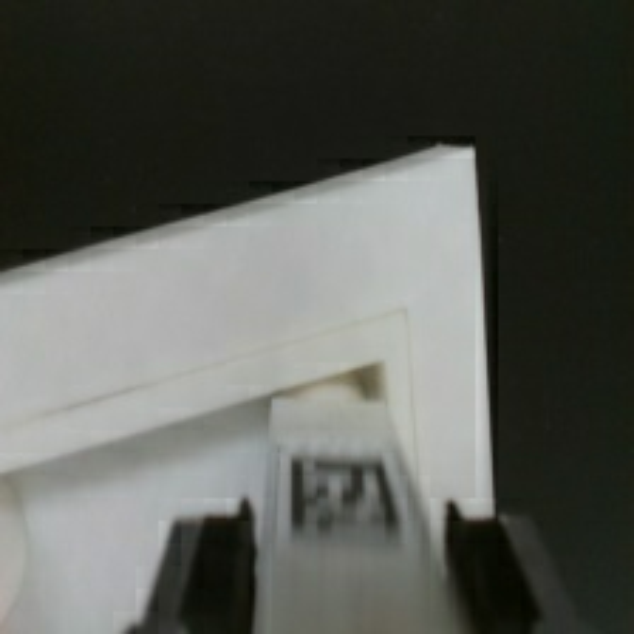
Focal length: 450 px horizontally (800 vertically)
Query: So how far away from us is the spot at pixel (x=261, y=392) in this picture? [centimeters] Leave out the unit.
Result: 11.9
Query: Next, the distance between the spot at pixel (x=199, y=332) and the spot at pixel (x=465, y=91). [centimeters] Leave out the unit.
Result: 9.1
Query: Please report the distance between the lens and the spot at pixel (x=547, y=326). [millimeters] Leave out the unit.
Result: 151
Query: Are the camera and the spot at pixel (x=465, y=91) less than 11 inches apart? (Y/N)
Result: Y.
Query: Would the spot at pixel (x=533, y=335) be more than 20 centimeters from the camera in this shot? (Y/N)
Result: N.
